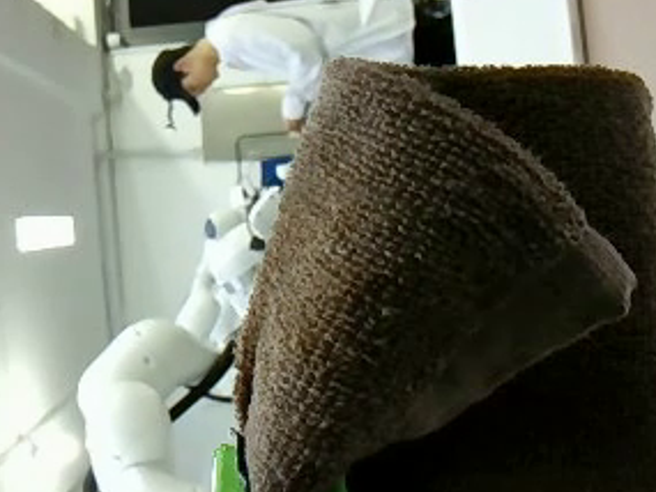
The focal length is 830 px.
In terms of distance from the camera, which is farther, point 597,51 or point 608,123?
point 597,51

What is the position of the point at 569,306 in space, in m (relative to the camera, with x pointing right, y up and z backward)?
(0.037, -0.009, -0.124)

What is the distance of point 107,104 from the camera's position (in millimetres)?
6036

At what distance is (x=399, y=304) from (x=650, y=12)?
0.474 m

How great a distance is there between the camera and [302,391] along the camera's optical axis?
12.4 cm

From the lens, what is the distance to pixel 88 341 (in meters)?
5.308

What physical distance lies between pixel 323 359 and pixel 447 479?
0.040 meters

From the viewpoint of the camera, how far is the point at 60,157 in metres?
5.135

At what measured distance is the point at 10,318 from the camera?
3.970 metres

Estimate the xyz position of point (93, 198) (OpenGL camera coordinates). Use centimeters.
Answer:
(-164.7, 33.2, -575.9)

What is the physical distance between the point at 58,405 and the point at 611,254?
4.750 m

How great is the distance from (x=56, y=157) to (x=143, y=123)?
1191 mm

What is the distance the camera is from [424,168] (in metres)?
0.122

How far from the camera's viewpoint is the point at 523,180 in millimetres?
119

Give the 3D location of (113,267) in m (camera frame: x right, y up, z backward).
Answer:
(-1.564, -0.162, -6.031)

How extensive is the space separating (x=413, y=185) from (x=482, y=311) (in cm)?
2.1

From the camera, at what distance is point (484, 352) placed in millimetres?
125

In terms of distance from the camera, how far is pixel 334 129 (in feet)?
0.441

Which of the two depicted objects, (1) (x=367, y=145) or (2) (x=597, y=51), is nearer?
(1) (x=367, y=145)
